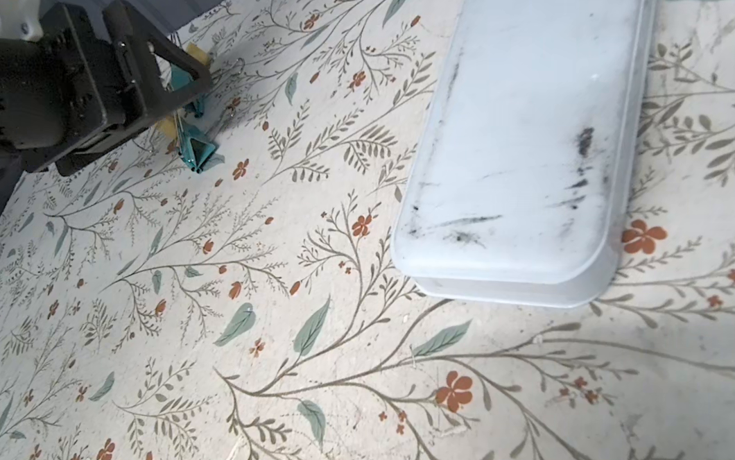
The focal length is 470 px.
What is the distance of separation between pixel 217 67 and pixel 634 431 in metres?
0.454

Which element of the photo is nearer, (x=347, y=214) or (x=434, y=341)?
(x=434, y=341)

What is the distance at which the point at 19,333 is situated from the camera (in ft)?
1.526

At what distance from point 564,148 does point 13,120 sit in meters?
0.293

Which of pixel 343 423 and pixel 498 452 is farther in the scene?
pixel 343 423

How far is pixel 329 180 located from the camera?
0.295 meters

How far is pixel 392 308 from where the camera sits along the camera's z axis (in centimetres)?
22.1

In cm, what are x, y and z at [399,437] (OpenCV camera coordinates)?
(1.3, 8.1, 18.7)

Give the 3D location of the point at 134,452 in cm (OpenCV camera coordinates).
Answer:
(-14.1, 12.8, 28.3)

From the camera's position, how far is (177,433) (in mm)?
268

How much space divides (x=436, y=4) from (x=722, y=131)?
0.196 metres

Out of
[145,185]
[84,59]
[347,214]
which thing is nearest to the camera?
[347,214]

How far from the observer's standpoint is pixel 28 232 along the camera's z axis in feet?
1.924

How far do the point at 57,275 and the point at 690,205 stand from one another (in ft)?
1.712

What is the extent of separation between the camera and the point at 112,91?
30.4 cm

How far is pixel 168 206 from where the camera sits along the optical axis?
0.405 metres

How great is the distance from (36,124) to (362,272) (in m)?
0.210

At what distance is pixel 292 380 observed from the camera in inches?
9.30

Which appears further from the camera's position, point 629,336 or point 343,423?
point 343,423

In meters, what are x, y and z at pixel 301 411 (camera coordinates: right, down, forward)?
(-0.032, 0.083, 0.223)

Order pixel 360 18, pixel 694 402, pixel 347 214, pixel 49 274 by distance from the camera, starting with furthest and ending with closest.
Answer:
pixel 49 274, pixel 360 18, pixel 347 214, pixel 694 402

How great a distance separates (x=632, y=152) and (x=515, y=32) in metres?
0.076

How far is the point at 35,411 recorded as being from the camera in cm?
37.9
